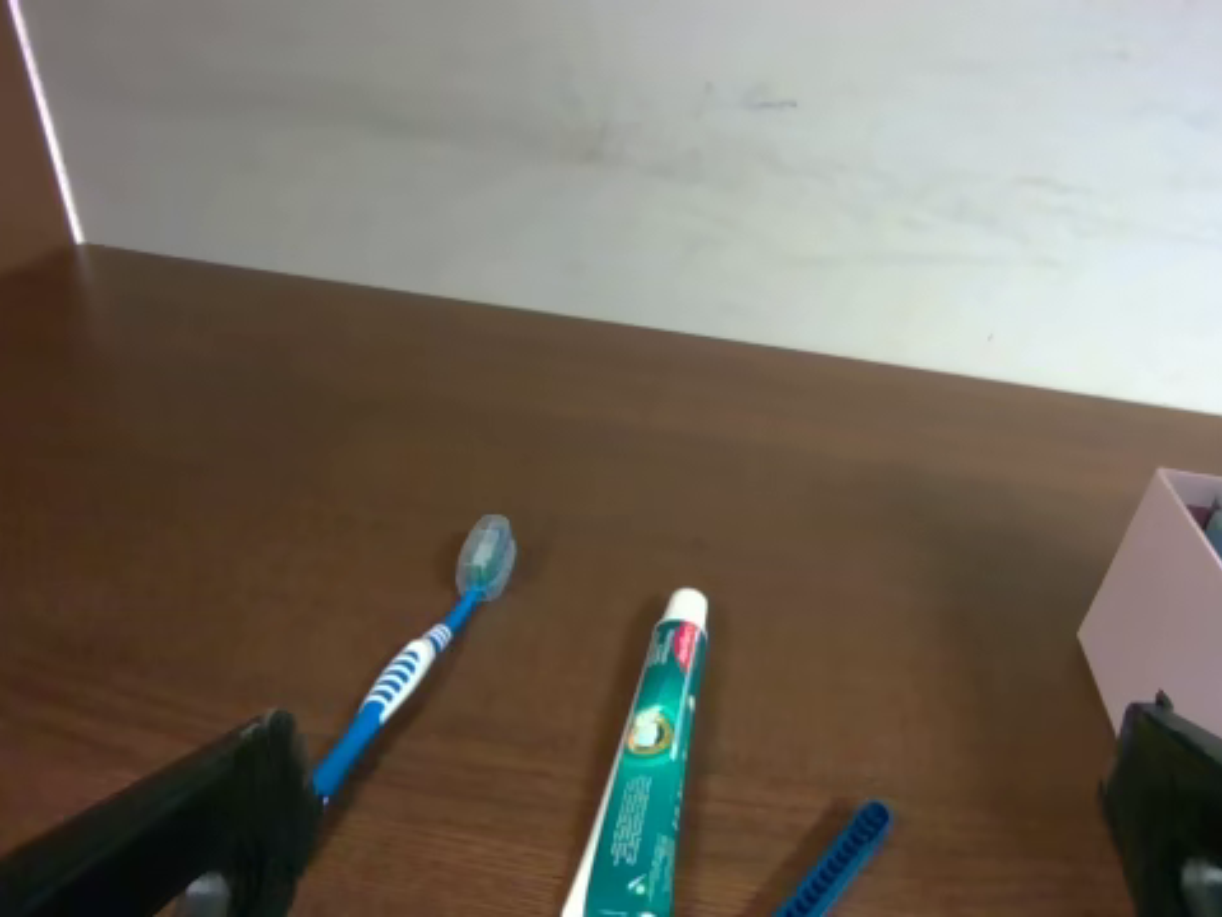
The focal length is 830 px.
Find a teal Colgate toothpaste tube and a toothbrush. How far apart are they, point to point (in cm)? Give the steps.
Teal Colgate toothpaste tube: pixel (627, 864), depth ≈ 24.5 cm
Toothbrush: pixel (492, 546), depth ≈ 35.2 cm
Gap across the image ≈ 10.9 cm
Depth gap = 35.2 - 24.5 = 10.7 cm
Straight-line distance = √(gap across the image² + depth gap²) = √(10.9² + 10.7²) = 15.3 cm
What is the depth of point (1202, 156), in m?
0.529
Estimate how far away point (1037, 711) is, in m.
0.337
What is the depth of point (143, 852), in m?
0.068
